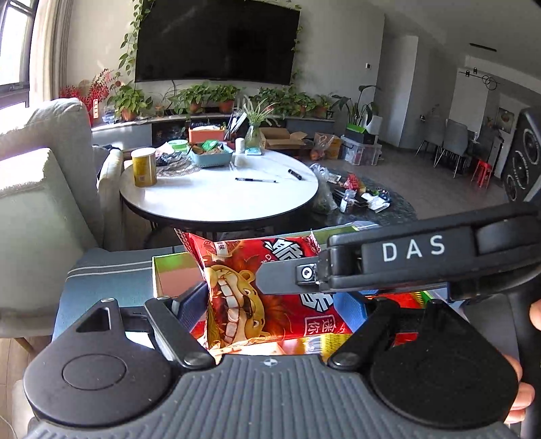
> How far does the spot at pixel column 134, row 74 lie from the point of view of this shot?
About 1.64 m
> Length of the straight line joining the spot at pixel column 269, row 116 and the spot at pixel column 90, row 303?
About 2.35 m
> Does the camera see the spot at pixel column 96, row 391 from a shorter distance than the spot at pixel column 265, row 14? Yes or no?
Yes
> Estimate the real-world distance between the spot at pixel column 290, row 59 and the spot at pixel column 134, row 74.
About 1.54 m
> How far off is the spot at pixel column 90, row 303 from whoever took this picture?
About 0.25 m
> What's the camera depth reading for the spot at pixel column 123, row 203?
About 0.70 m
